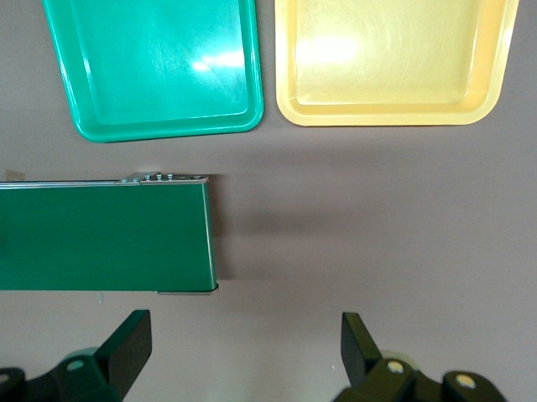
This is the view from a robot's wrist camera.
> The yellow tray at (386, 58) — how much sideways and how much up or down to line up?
Move 15.7 centimetres right and 21.0 centimetres up to align with the yellow tray.
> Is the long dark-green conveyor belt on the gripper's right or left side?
The long dark-green conveyor belt? left.
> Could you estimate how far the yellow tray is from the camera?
Depth: 40.0 centimetres.
